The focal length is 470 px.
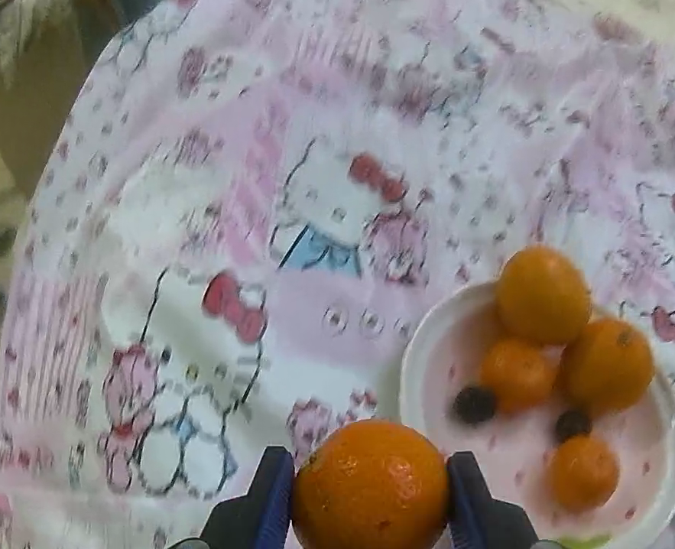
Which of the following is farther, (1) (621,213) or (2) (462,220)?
(1) (621,213)

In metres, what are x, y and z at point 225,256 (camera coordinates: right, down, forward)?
(-0.070, -0.012, 0.290)

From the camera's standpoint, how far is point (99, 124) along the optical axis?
0.337m

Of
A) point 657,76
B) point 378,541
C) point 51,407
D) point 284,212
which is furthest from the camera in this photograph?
point 657,76

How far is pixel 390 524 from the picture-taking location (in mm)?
94

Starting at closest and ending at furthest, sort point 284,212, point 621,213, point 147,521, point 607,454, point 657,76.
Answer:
point 147,521 → point 607,454 → point 284,212 → point 621,213 → point 657,76

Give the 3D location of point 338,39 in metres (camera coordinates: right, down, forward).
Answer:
(-0.002, -0.250, 0.456)

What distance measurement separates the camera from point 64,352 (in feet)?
0.905

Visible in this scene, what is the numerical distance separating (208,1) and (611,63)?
47.0cm

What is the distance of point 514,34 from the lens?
1.844ft

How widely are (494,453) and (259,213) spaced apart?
217 mm

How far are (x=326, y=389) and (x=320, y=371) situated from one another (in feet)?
0.037

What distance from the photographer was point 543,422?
0.263 meters

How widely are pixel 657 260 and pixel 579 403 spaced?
0.176m

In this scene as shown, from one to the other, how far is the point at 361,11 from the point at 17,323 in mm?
495

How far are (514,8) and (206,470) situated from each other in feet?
2.373

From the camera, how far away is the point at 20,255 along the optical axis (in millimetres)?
285

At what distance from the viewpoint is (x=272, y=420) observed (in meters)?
0.236

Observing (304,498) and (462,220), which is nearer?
(304,498)

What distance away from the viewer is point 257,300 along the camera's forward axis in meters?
0.278

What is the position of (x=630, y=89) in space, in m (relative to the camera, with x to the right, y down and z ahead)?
(0.356, -0.248, 0.476)

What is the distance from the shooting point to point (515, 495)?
0.233 m

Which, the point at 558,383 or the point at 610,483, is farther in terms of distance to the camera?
the point at 558,383
